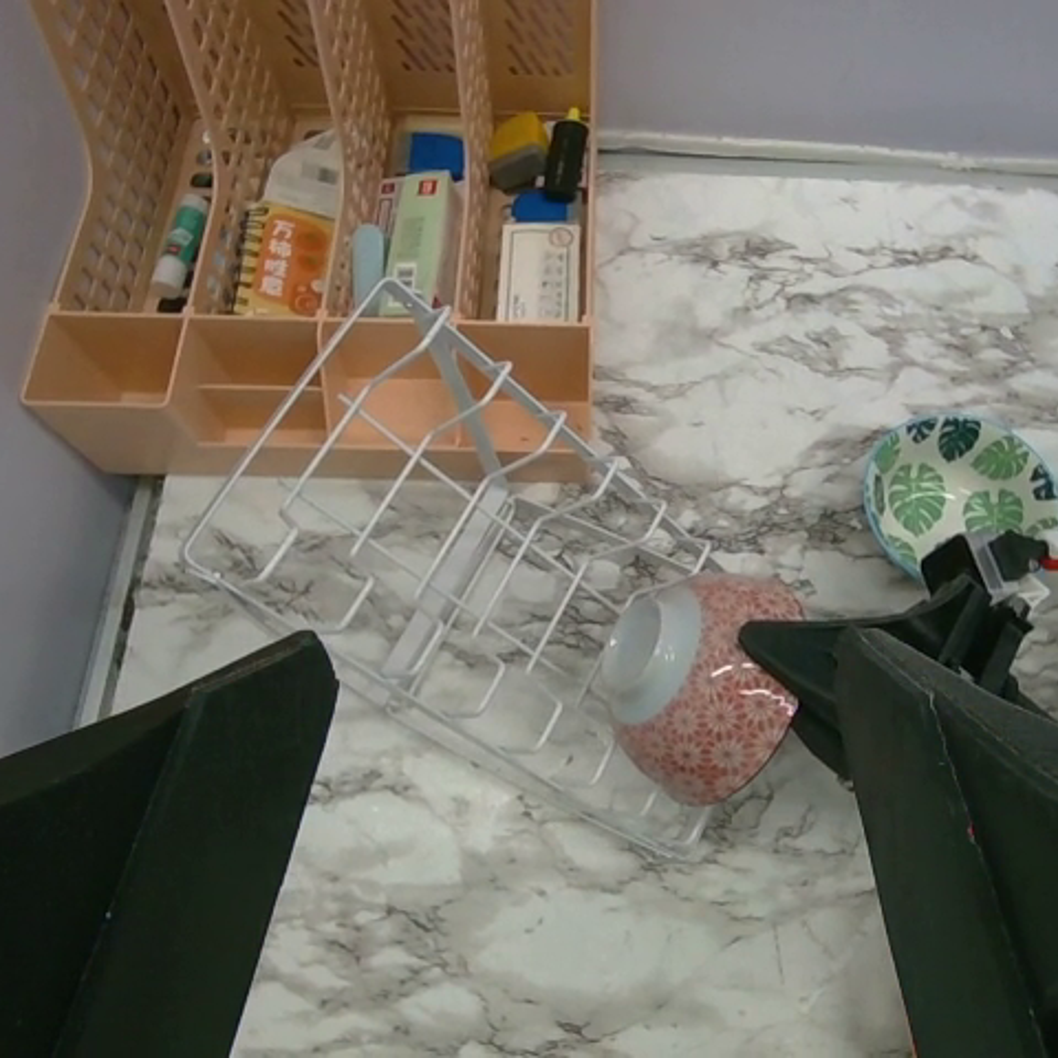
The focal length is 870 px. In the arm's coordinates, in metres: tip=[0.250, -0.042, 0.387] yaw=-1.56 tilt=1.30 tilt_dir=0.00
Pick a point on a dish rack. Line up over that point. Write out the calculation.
Dish rack: pixel (463, 600)
Spot straight below the gripper: (587, 845)
Gap right in the image ≈ -0.077 m
Gap up in the image ≈ 0.145 m
Image right, in the arm's axes = (cos(yaw), sin(yaw)) = (cos(-1.56), sin(-1.56)) = (0.011, -1.000)
Image up, in the arm's axes = (-sin(yaw), cos(yaw)) = (1.000, 0.011)
Move = gap right × image right + gap up × image up = -0.077 × (0.011, -1.000) + 0.145 × (1.000, 0.011) = (0.144, 0.079) m
Target = tip + move = (0.250, -0.042) + (0.144, 0.079) = (0.394, 0.037) m
Length of the move = √(0.144² + 0.079²) = 0.164 m
Lined up before moving (within 0.02 m)? 0.164 ≥ 0.02, so no
